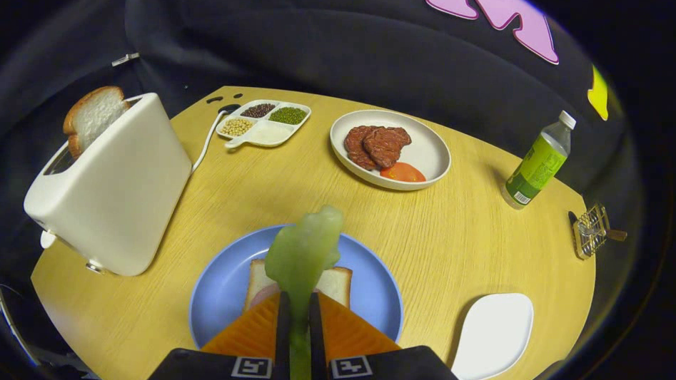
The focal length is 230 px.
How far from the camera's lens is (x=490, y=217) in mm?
315

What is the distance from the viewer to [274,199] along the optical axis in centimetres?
30.3

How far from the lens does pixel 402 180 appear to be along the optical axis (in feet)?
1.096

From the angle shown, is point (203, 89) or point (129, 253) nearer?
point (129, 253)

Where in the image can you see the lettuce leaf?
(303, 253)

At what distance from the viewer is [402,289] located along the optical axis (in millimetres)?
231

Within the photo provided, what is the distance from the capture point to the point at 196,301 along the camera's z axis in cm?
16.3

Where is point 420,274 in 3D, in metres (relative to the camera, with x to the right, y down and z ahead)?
(0.100, 0.110, 0.245)

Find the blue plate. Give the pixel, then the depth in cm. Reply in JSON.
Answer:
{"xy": [225, 285], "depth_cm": 19.5}

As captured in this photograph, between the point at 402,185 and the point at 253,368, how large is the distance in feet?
0.959

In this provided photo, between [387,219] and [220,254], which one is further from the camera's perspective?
[387,219]

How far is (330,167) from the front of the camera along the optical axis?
1.166 ft

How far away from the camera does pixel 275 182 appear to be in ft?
1.064

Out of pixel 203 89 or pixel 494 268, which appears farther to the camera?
pixel 203 89

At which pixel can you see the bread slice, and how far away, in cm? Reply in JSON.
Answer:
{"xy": [335, 283], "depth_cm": 20.2}

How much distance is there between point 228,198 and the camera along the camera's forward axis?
0.297 m

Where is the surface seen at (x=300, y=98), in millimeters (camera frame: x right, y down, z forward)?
(-82, -258, 525)

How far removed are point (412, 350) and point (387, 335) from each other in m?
0.135

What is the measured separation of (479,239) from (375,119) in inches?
12.22

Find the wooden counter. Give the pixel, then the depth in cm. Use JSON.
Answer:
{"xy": [453, 239], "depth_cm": 28.2}

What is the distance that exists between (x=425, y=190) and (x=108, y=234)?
407mm
